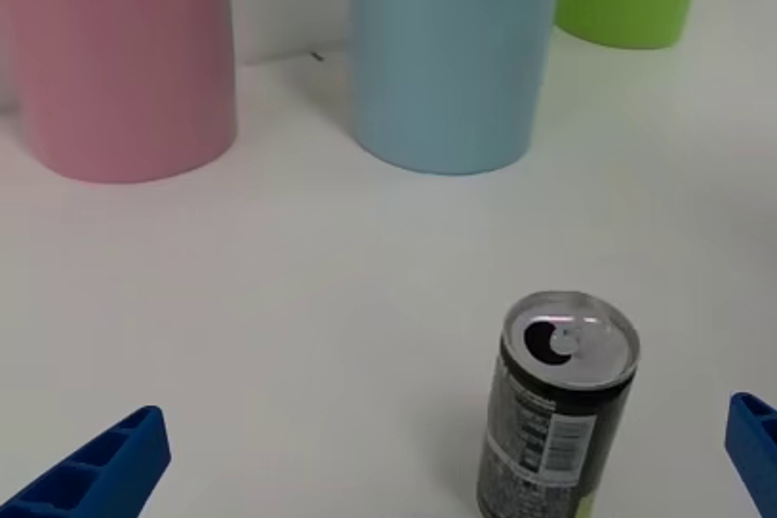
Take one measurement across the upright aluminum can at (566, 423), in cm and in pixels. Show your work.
Actual span ≈ 5.1 cm
Edges: (487, 407), (616, 433)
Span in pixels = √((616 - 487)² + (433 - 407)²) = 132 px
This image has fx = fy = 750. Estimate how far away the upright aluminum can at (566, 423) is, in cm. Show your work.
Depth = focal length · actual span / span in pixels = 750 · 5.1 / 132 = 29.0 cm
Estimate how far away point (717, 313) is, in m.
0.457
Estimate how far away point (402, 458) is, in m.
0.354
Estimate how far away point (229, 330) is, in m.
0.419
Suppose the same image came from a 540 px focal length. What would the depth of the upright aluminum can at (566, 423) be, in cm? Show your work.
Depth = focal length · actual span / span in pixels = 540 · 5.1 / 132 = 20.9 cm
